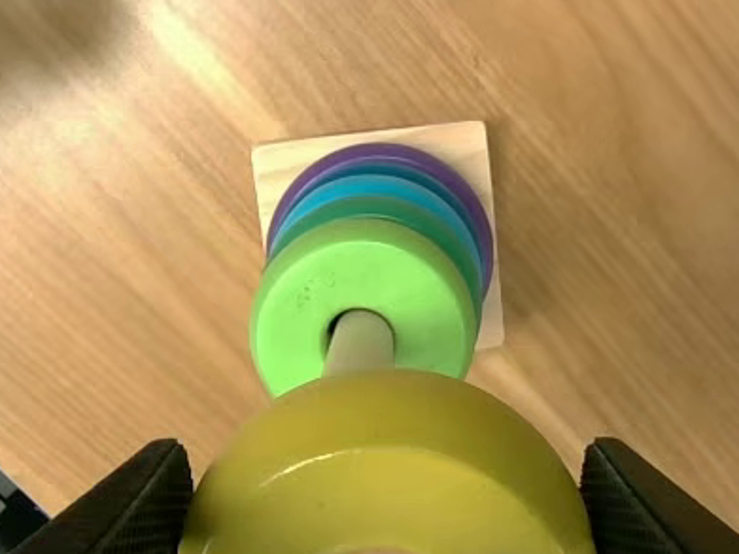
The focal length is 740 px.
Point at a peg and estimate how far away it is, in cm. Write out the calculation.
Pixel: (358, 345)
Edge pixels: (329, 344), (394, 344)
Span in pixels = 394 - 329 = 65 px
Physical span: about 1.4 cm
Distance = focal length * physical span / span in pixels = 740 * 1.4 / 65 = 15.9 cm
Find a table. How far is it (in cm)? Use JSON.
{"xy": [660, 42], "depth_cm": 26.9}
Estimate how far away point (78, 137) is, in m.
0.279
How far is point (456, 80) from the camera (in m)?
0.273
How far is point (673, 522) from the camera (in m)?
0.068
